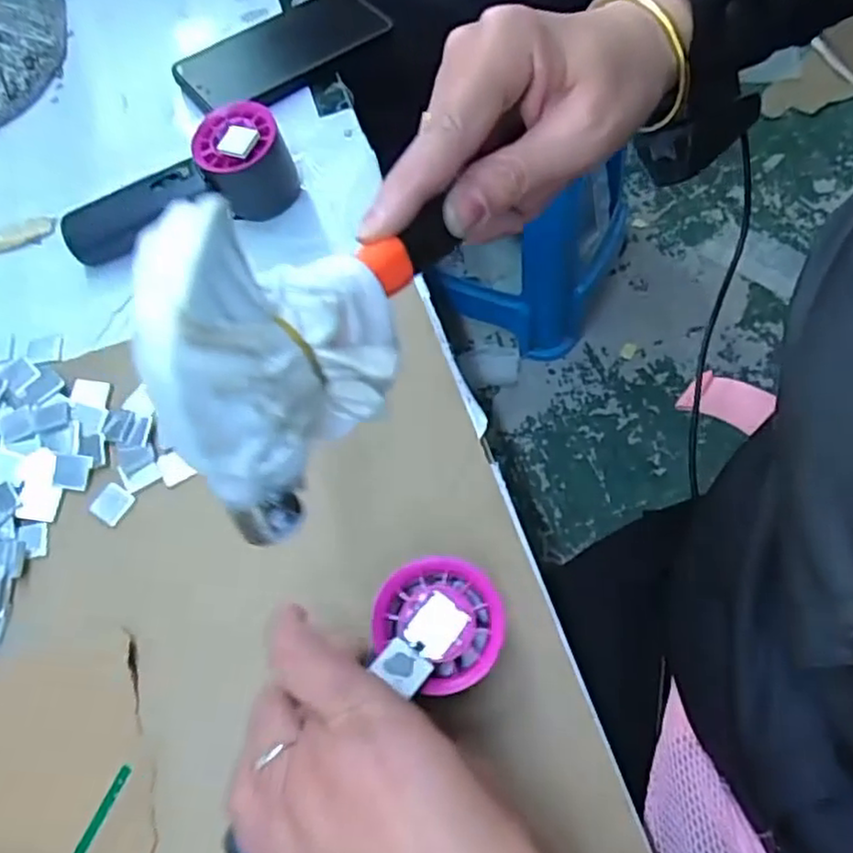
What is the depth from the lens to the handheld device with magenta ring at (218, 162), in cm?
46.9
